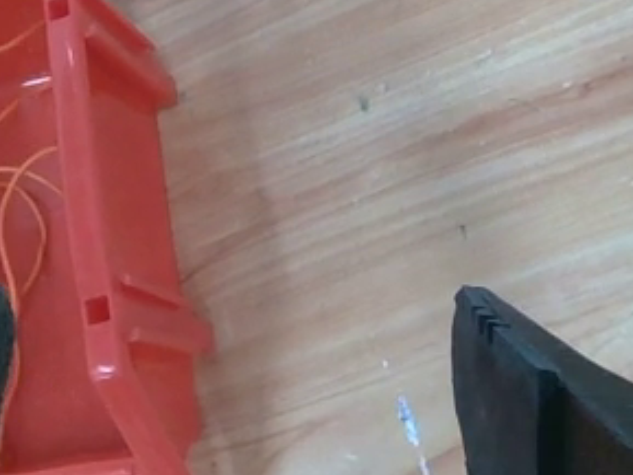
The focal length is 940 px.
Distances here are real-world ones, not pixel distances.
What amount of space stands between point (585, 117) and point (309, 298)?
10.4cm

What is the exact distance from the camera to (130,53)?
29.6 cm

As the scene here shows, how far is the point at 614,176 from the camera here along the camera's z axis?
0.949 feet

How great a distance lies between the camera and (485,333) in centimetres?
13.0

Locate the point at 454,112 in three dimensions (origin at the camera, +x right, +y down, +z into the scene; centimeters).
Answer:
(4.4, -4.1, 30.6)

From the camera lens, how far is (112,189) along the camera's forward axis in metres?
0.26

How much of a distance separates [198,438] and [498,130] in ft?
0.45

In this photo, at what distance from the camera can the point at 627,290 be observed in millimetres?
282

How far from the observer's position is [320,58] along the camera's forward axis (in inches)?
12.71

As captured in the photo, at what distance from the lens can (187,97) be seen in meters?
0.33

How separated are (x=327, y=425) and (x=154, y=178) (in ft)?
0.33

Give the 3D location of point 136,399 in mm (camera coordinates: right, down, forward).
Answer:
(-47, 42, 244)

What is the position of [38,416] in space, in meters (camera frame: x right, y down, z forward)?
(-0.096, 0.061, 0.322)

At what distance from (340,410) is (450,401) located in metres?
0.03

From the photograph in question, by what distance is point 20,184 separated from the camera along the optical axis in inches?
13.43

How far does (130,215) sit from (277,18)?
9.7 cm

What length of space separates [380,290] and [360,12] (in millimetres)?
97

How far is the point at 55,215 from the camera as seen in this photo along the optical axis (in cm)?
33.5
